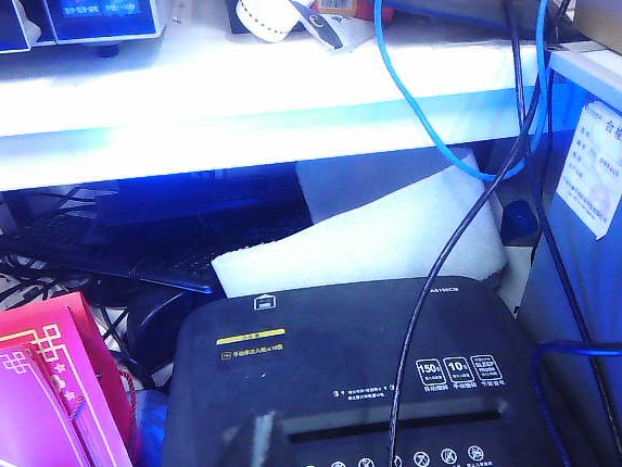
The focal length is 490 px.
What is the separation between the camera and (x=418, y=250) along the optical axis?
487mm

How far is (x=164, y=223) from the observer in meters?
0.553

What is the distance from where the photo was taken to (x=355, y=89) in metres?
0.418

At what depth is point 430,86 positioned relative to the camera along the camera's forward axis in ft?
1.397

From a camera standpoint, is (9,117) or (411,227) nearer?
(9,117)

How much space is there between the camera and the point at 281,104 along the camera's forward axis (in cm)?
41.2

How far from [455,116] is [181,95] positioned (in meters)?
0.239

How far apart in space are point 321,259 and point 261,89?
17.3 cm

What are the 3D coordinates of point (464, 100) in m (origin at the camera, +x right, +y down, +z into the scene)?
(0.136, -0.118, 0.438)

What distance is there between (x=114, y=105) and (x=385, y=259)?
0.279 metres

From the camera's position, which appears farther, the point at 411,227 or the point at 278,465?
the point at 411,227

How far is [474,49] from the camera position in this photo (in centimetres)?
42.9

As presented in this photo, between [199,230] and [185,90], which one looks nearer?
[185,90]

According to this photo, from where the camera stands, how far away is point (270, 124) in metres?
0.422

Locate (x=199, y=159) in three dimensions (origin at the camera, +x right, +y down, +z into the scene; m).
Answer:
(-0.098, -0.065, 0.432)

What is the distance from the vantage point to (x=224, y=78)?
15.85 inches

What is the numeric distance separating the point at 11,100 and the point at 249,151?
18.8 centimetres
